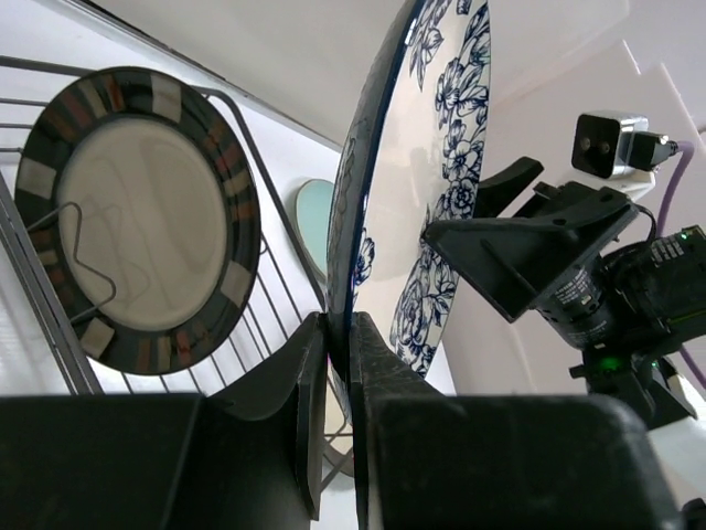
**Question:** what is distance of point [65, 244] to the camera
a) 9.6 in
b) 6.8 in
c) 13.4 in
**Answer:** c)

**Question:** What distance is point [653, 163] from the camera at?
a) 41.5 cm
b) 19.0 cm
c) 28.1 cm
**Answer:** c)

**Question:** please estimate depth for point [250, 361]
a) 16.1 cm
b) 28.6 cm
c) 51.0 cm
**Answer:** c)

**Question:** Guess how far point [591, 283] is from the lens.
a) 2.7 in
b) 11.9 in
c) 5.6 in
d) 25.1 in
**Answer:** b)

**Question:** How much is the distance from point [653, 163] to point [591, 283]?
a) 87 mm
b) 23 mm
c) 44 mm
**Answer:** a)

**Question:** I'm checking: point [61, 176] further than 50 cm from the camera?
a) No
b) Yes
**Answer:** a)

